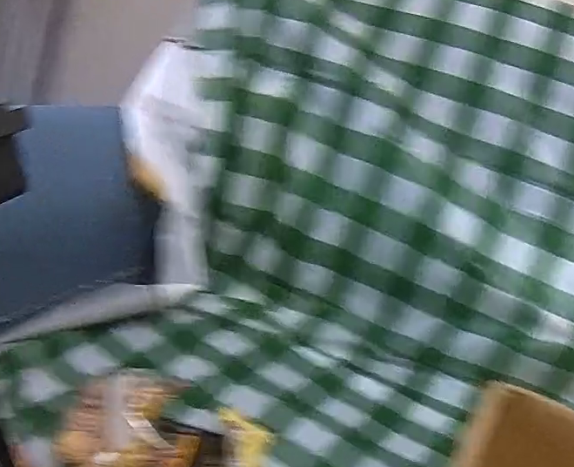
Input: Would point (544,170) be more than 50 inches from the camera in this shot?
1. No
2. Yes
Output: 1
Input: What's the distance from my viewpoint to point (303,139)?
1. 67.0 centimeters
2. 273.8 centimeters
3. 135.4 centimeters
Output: 1
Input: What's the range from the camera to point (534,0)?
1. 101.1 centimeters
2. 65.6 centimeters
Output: 2
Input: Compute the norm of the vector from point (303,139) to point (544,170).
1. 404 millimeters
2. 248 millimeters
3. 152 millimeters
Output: 2
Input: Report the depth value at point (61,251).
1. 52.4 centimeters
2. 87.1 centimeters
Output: 1
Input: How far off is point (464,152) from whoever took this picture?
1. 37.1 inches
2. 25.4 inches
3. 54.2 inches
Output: 2
